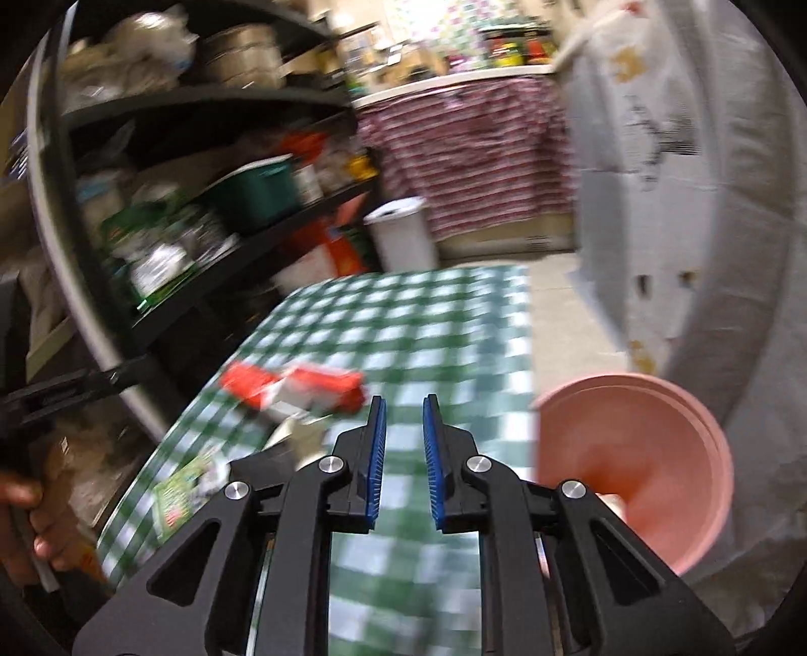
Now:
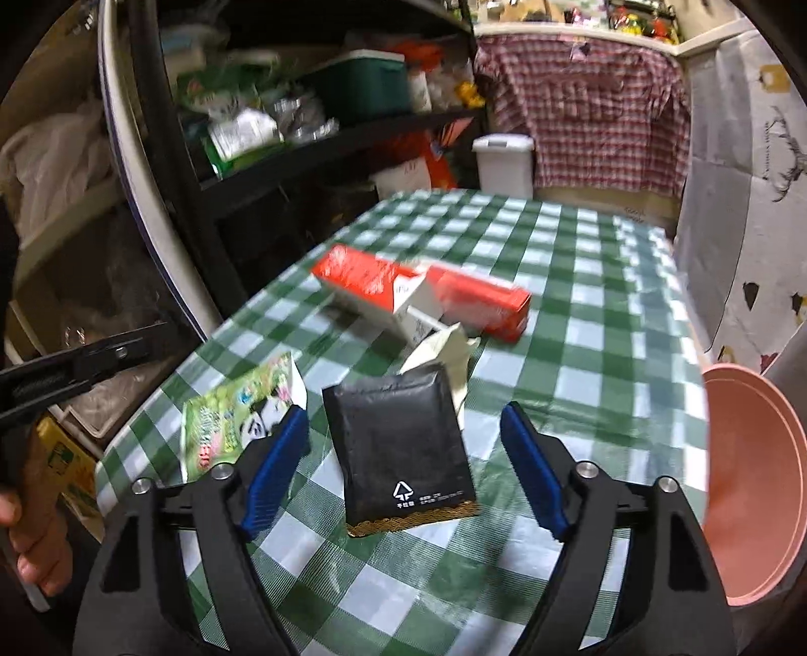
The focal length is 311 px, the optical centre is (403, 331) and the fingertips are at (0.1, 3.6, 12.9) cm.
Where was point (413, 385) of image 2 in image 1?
[275, 456]
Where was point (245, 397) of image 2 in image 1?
[190, 477]
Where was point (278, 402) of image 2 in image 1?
[207, 477]
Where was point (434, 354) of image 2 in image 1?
[286, 434]
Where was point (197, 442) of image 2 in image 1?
[165, 512]
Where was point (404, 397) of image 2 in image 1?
[271, 464]
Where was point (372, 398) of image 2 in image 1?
[253, 467]
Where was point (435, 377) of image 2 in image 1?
[288, 449]
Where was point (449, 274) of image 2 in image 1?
[306, 372]
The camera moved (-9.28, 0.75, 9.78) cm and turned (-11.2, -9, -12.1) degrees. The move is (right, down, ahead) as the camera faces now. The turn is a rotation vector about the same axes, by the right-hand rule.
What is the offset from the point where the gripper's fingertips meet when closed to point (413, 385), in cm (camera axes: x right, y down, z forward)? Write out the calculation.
Match in image 1: (275, 456)
Lens distortion: too large to triangulate
Estimated depth ≈ 16.5 cm
Right of the camera = (x - centre x) * depth / focal length = (413 - 403) * 16.5 / 311 = 0.5 cm
Down from the camera = (y - centre y) * depth / focal length = (385 - 331) * 16.5 / 311 = 2.9 cm
Offset = (right, down, depth) - fingertips = (0.5, 2.9, 16.5) - (0.1, 3.6, 12.9) = (0.4, -0.7, 3.6) cm
Between the fingers? no
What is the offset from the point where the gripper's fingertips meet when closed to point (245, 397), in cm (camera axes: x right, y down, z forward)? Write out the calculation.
Match in image 1: (190, 477)
Lens distortion: too large to triangulate
Estimated depth ≈ 21.8 cm
Right of the camera ≈ -12.5 cm
Down from the camera ≈ 5.3 cm
Offset = (right, down, depth) - fingertips = (-12.5, 5.3, 21.8) - (0.1, 3.6, 12.9) = (-12.6, 1.7, 8.9) cm
Between the fingers? no
